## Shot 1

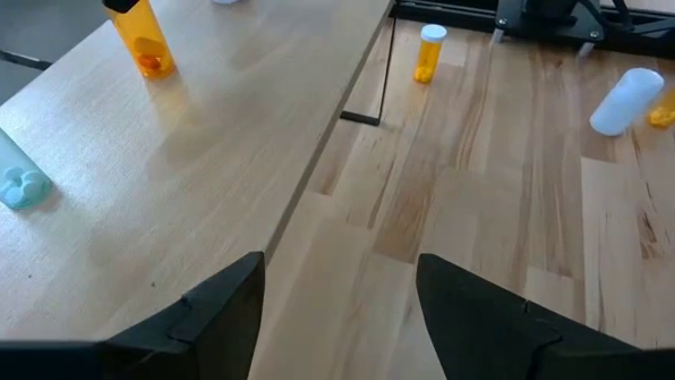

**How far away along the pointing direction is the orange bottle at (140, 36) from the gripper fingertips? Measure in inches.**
5.6

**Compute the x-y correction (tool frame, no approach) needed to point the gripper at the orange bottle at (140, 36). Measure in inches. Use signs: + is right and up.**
[-4.5, +3.0]

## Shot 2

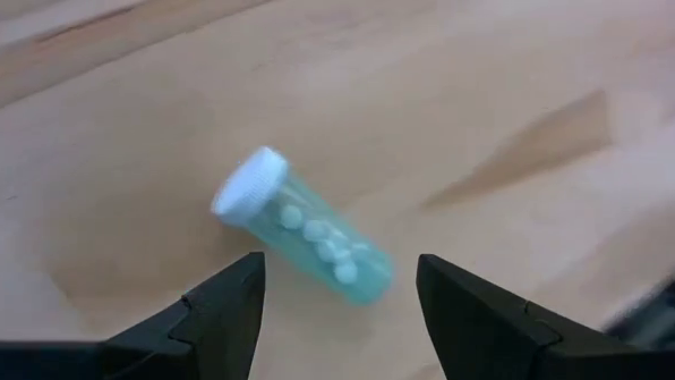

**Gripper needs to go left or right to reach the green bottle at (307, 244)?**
left

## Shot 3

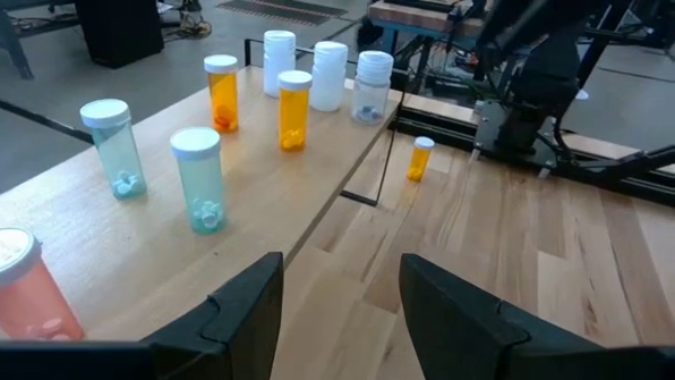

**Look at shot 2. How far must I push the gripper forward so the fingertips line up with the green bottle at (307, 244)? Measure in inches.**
0.9

